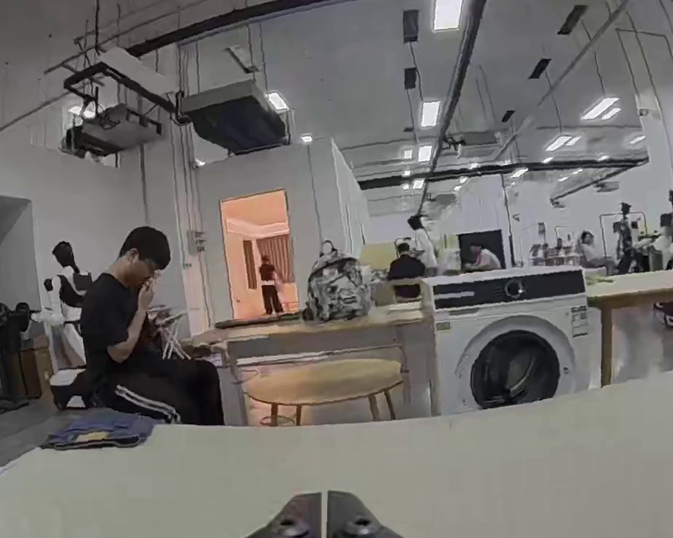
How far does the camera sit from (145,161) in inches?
241.02

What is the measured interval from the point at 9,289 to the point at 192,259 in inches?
112.77

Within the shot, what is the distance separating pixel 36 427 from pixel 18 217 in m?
2.77

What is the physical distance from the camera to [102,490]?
0.62 metres

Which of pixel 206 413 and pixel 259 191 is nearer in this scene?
pixel 206 413

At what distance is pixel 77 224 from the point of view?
4897mm

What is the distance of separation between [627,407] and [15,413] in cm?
471.5

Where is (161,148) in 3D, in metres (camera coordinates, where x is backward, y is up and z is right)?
(-6.108, 1.980, -2.750)

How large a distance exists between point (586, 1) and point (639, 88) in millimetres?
1864

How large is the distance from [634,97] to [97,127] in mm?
8615

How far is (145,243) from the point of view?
1736 millimetres

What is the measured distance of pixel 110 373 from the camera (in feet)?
5.16

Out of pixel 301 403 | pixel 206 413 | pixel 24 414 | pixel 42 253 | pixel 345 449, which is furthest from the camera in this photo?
pixel 42 253

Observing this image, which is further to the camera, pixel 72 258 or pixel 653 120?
pixel 653 120

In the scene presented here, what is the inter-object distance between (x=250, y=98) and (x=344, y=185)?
2.53m

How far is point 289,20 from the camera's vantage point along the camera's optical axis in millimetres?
6148

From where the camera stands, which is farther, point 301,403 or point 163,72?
point 163,72

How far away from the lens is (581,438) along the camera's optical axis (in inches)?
25.96

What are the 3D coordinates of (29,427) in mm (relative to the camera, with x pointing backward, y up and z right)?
(-2779, -1324, -2667)

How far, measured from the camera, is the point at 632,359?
3.06m

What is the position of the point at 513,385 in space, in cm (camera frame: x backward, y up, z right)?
(-145.0, -42.9, 67.5)

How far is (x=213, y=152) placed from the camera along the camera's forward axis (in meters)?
6.93

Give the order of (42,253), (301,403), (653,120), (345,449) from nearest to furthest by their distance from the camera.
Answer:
1. (345,449)
2. (301,403)
3. (42,253)
4. (653,120)
